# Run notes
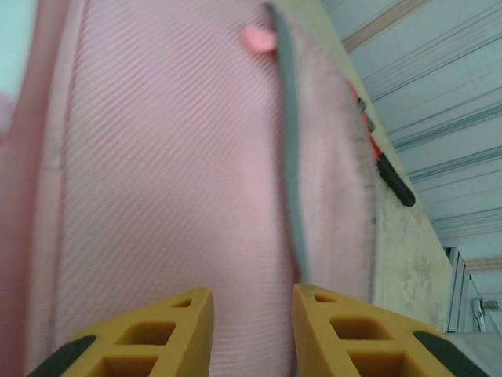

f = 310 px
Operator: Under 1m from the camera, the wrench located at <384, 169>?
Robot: yes
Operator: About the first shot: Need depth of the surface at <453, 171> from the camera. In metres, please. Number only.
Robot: 0.581
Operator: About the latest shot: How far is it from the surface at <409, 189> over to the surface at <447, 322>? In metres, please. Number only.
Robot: 0.233
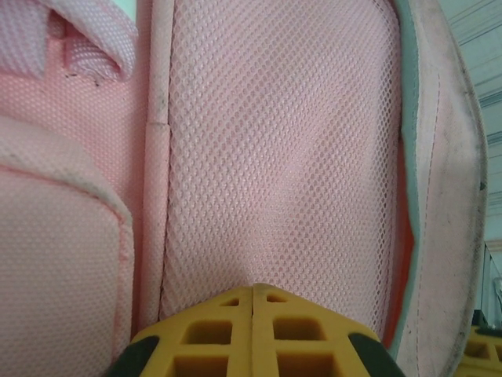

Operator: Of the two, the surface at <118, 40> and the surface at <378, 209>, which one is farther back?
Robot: surface at <378, 209>
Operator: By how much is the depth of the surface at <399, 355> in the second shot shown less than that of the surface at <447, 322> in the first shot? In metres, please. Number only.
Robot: 0.385
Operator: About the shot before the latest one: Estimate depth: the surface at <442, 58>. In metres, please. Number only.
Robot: 0.510
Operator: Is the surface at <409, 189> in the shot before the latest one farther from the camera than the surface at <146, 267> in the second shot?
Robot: yes
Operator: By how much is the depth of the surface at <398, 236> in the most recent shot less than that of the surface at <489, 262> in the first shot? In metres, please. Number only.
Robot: 0.499
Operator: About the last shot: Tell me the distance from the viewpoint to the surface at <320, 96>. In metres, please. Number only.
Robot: 0.100
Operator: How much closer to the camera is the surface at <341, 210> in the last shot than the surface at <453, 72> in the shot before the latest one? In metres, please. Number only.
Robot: 0.404
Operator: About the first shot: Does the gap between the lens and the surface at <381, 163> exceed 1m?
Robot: no
